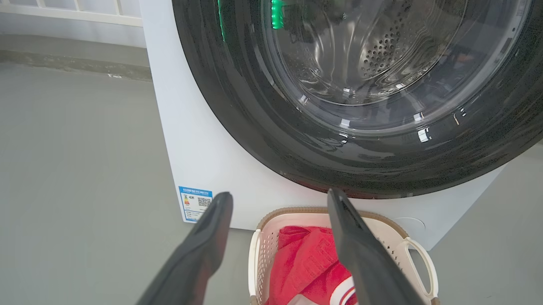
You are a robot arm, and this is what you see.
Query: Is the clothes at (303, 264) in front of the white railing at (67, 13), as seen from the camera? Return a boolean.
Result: True
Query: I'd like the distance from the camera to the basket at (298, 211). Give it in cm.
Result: About 44.5 cm.
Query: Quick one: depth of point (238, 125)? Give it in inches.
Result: About 13.4 in.
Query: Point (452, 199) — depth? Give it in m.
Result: About 0.424 m.
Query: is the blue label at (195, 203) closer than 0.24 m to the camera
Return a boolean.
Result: False
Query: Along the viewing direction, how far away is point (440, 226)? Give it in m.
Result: About 0.471 m.
